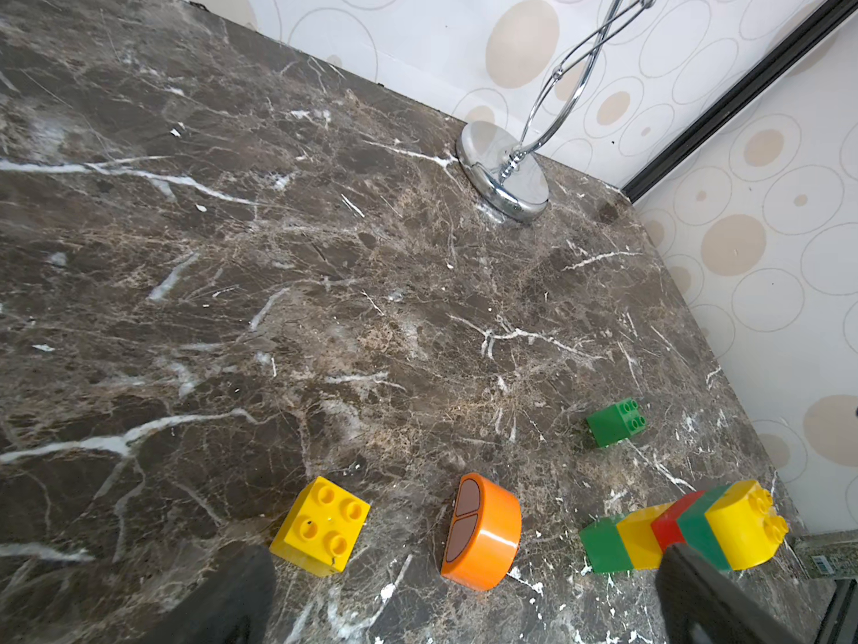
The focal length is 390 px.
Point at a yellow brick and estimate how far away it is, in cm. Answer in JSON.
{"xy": [315, 540], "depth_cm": 18.3}
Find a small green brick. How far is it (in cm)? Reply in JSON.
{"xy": [616, 422], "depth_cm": 37.8}
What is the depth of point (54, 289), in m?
0.201
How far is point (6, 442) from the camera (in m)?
0.168
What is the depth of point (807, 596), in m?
0.502
